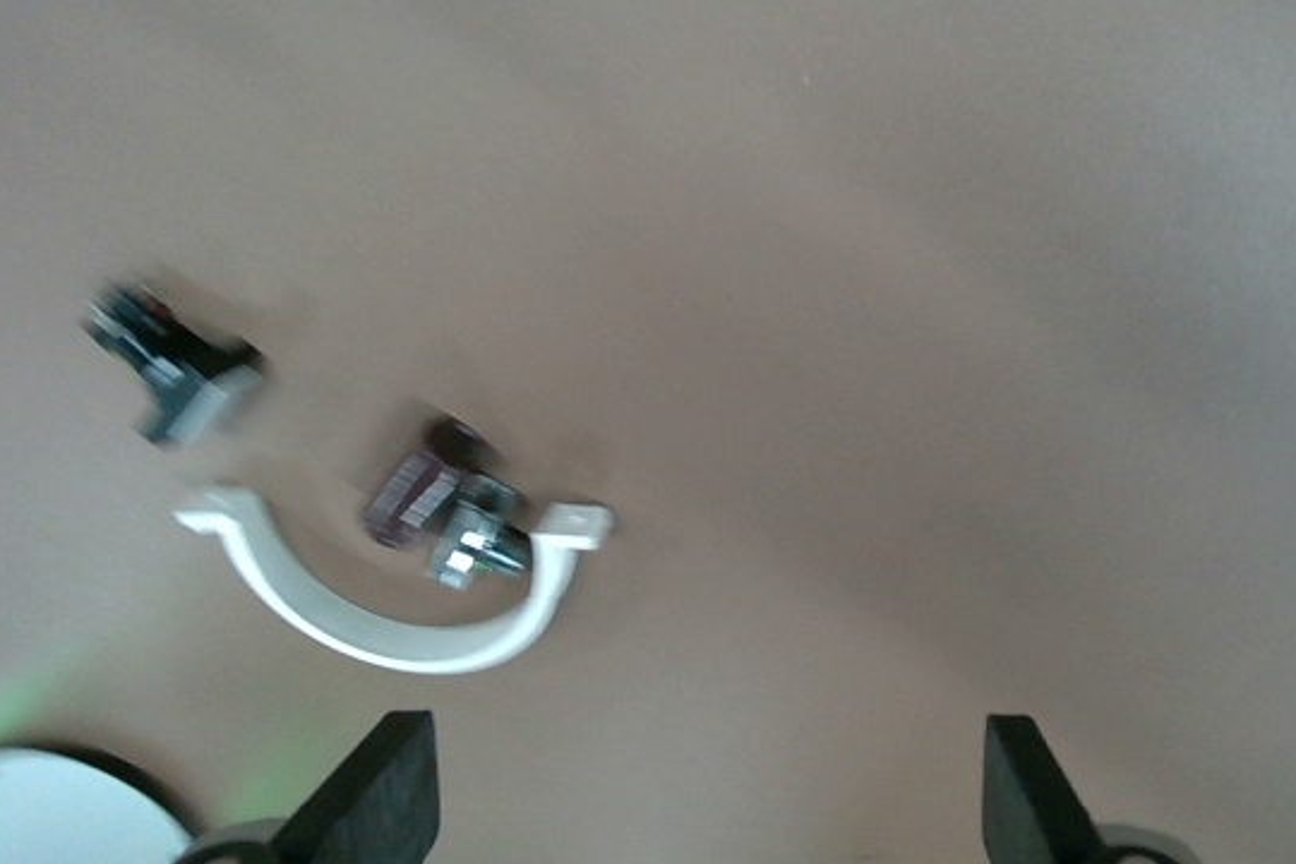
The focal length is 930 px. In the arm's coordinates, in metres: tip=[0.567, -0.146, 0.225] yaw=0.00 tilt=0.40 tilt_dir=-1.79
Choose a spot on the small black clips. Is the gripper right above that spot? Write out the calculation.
Small black clips: at (174, 363)
Spot straight below the gripper: (792, 302)
Error right in the image ≈ -0.262 m
Error up in the image ≈ -0.024 m
Image right, in the arm's axes = (cos(yaw), sin(yaw)) = (cos(0.00), sin(0.00)) = (1.000, 0.000)
Image up, in the arm's axes = (-sin(yaw), cos(yaw)) = (0.000, 1.000)
Move = error right × image right + error up × image up = -0.262 × (1.000, 0.000) + (-0.024) × (0.000, 1.000) = (-0.262, -0.024) m
Target = tip + move = (0.567, -0.146) + (-0.262, -0.024) = (0.305, -0.170) m
Distance to move = √((-0.262)² + (-0.024)²) = 0.263 m
Lined up (within 0.02 m)? 0.263 ≥ 0.02, so no
